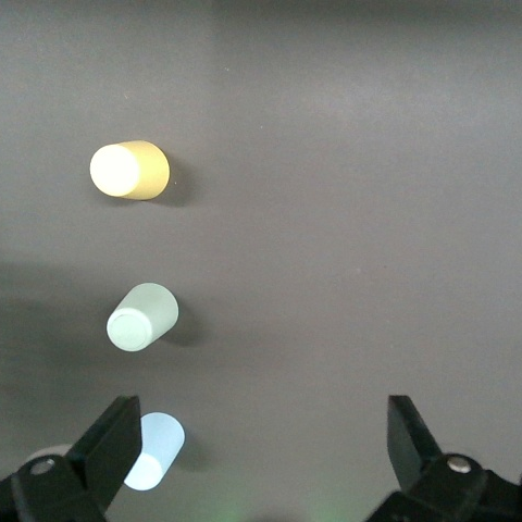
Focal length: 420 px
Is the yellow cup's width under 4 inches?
Yes
